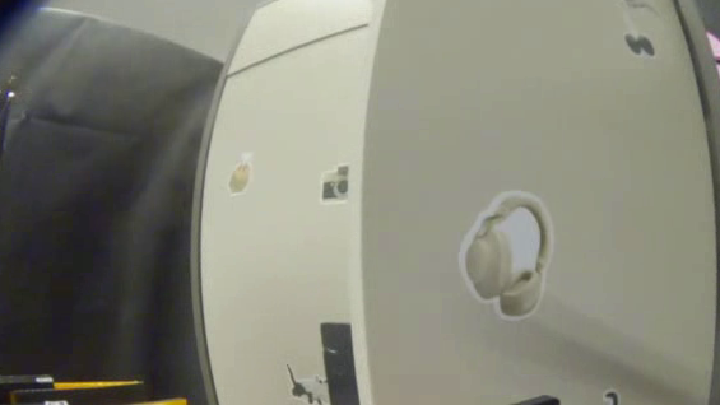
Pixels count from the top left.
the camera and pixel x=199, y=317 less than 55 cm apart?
yep
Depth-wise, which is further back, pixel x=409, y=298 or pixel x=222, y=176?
pixel x=222, y=176
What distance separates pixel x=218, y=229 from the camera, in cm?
43.8 cm
